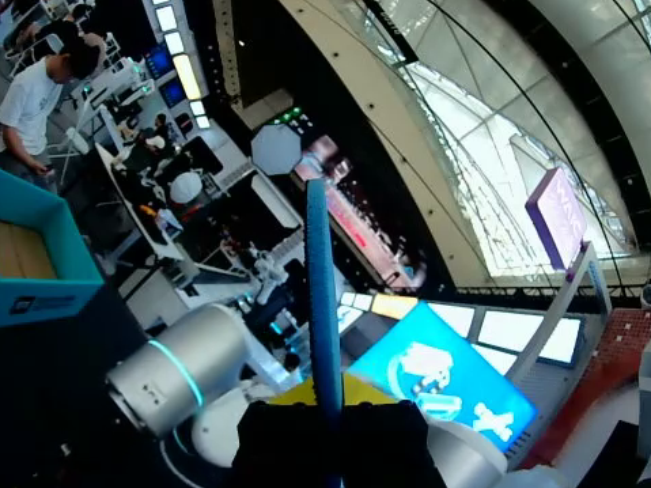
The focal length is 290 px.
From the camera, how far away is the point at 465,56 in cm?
382.7

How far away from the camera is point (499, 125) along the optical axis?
411.9 cm

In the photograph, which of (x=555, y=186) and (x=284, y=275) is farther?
(x=284, y=275)

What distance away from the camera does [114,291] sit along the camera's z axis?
2.680 ft

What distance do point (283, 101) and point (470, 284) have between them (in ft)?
20.83

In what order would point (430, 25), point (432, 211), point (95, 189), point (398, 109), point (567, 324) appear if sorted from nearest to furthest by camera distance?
point (567, 324) < point (95, 189) < point (430, 25) < point (398, 109) < point (432, 211)

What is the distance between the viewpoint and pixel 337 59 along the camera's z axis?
16.395ft

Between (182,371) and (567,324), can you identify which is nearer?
(182,371)

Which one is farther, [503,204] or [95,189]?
[503,204]

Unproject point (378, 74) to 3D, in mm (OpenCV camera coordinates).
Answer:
(1032, -3483, 5064)

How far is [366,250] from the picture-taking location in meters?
6.90

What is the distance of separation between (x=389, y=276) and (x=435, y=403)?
5.72 m

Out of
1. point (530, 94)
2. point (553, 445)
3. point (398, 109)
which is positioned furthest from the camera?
point (398, 109)

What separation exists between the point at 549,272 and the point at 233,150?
721.1 centimetres

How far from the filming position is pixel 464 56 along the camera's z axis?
3848 mm

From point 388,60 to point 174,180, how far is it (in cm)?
456.6

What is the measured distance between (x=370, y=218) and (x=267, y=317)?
164.57 inches

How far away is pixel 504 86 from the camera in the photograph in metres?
3.62

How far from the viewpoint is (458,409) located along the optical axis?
1.25 m

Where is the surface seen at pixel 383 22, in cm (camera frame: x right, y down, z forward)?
(105.0, -429.2, 423.7)

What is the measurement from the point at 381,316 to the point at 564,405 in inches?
203.76

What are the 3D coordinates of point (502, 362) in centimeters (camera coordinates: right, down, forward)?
(195.9, 128.8, 255.7)

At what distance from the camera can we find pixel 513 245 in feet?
15.54
